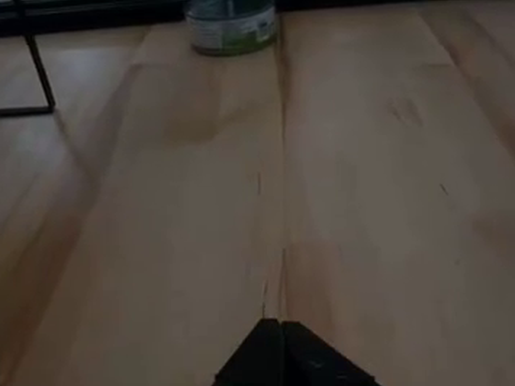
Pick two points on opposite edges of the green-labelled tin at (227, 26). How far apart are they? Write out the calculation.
Actual span ≈ 7.8 cm
Edges: (189, 26), (274, 26)
Span in pixels = 274 - 189 = 85 px
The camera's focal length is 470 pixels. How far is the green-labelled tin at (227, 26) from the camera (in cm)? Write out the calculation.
Distance = focal length · actual span / span in pixels = 470 · 7.8 / 85 = 43.1 cm
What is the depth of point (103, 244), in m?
0.249
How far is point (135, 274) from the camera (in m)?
0.230
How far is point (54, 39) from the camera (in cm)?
50.6
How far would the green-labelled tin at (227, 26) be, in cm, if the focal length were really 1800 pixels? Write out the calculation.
Distance = focal length · actual span / span in pixels = 1800 · 7.8 / 85 = 165.2 cm
